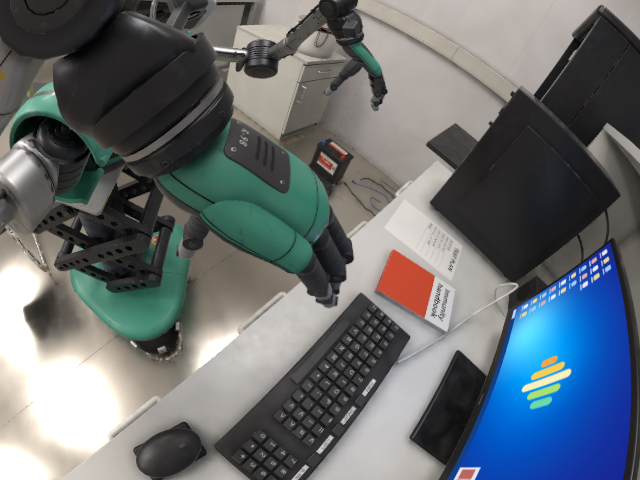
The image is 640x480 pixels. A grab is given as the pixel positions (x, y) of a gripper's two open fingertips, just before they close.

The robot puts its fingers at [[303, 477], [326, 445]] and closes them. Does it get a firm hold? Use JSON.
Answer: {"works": true}

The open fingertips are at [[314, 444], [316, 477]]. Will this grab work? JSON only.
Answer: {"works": false, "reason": "blocked"}

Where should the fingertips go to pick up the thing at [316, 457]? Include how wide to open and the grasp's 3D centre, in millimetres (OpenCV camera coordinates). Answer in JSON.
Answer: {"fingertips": [[303, 467], [322, 451]], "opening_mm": 37, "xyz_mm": [-10, 315, 341]}

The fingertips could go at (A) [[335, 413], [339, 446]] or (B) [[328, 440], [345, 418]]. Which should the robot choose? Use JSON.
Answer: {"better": "B", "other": "blocked"}

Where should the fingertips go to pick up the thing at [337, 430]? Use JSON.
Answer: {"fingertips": [[333, 442], [341, 417]]}

